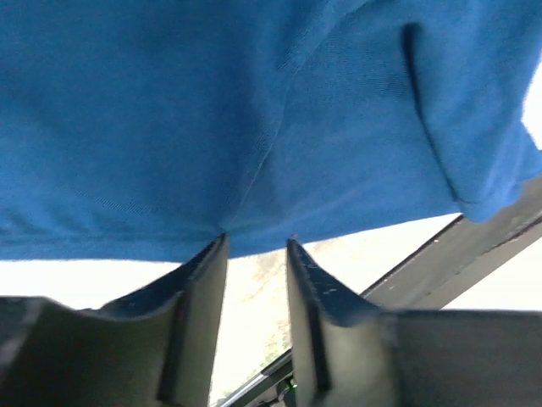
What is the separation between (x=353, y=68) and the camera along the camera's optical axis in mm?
124

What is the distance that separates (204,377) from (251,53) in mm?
104

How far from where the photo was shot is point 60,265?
5.68 inches

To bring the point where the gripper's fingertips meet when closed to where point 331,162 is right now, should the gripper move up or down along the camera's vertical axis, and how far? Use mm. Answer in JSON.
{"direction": "up", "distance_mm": 37}

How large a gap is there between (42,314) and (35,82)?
8.8 cm

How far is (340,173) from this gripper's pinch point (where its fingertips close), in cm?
5.2

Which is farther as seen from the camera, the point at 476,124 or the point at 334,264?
the point at 334,264

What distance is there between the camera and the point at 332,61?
0.120 meters

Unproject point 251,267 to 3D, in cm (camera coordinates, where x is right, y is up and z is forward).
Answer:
(-1.1, -3.6, 19.1)

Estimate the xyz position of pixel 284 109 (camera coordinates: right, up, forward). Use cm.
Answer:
(0.5, 3.6, 12.6)

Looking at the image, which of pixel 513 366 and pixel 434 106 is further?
pixel 434 106

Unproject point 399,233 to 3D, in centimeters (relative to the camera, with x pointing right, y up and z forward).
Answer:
(8.6, -1.9, 22.0)

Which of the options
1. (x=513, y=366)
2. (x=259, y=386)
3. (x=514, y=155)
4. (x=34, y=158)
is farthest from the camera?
(x=259, y=386)

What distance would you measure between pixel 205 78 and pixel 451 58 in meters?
0.090

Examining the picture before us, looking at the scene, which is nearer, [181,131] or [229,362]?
[181,131]

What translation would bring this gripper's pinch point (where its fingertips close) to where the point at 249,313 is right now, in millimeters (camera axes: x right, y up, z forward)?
(-8, -55, 76)

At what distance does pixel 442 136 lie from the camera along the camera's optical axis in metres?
0.149

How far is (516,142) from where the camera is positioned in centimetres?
16.2

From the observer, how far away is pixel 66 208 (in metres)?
0.121

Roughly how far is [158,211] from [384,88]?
10.3 cm

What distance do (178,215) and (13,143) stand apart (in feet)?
0.196

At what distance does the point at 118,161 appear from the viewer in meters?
0.117

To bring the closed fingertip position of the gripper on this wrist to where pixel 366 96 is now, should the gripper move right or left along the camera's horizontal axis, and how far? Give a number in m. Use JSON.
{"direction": "right", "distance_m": 0.045}

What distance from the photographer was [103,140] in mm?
111

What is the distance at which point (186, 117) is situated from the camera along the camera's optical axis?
117 mm

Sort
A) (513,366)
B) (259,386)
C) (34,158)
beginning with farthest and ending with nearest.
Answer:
(259,386), (34,158), (513,366)
